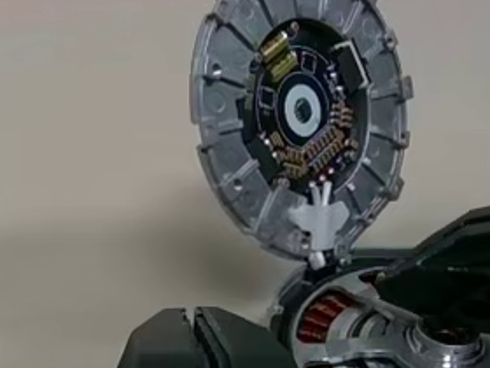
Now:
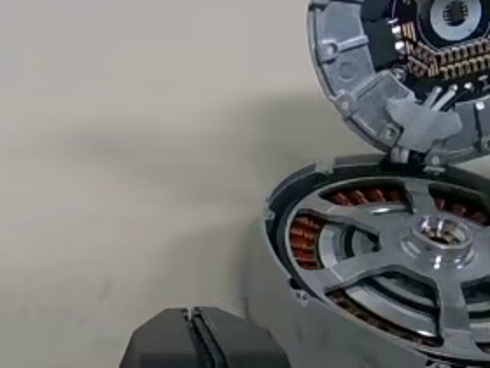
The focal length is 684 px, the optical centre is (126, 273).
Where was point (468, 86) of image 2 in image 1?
moved
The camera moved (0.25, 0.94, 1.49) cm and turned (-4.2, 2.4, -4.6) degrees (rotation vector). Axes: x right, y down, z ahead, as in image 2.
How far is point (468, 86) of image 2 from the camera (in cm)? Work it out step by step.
Match in image 1: it moved, so can't triangulate
Depth ≈ 17.2 cm
